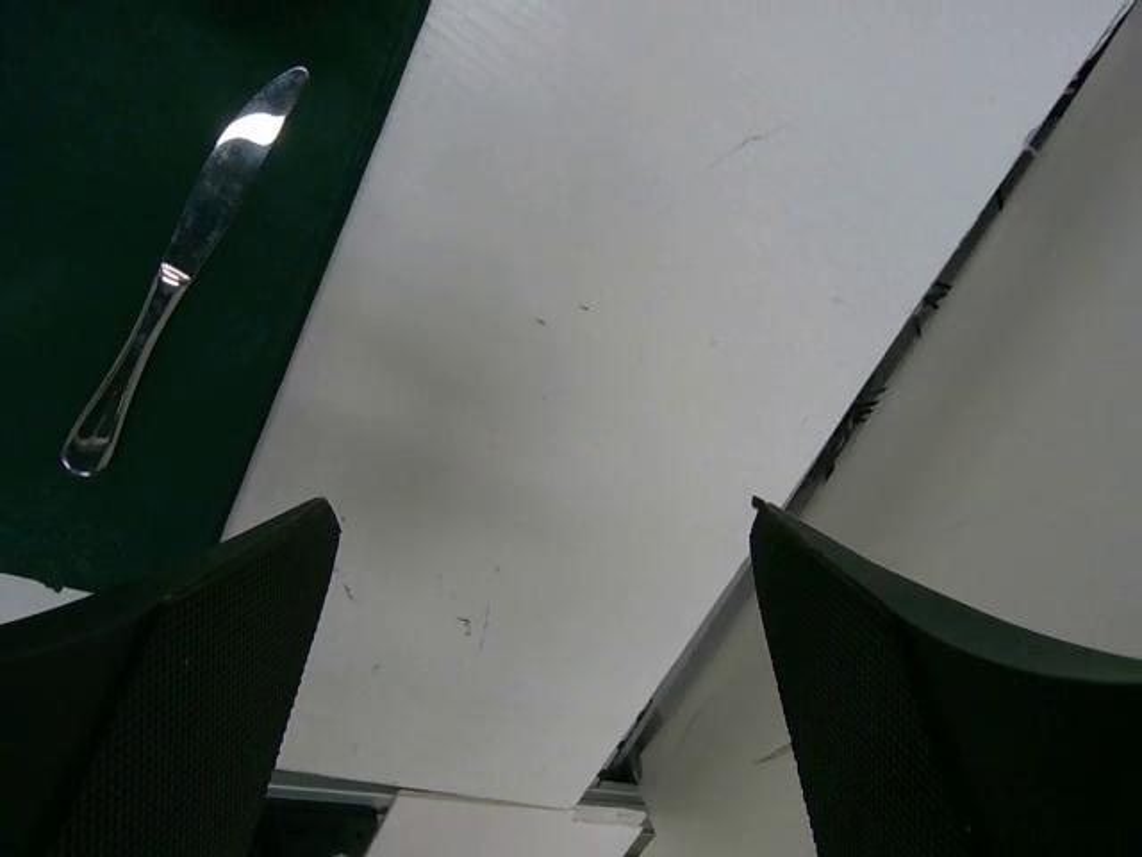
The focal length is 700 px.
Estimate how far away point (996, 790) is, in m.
0.064
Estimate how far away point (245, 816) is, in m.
0.110
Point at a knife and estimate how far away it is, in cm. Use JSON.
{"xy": [220, 188], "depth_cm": 26.4}
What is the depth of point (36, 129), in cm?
23.9
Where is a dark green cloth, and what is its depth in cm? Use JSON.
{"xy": [120, 93], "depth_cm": 24.2}
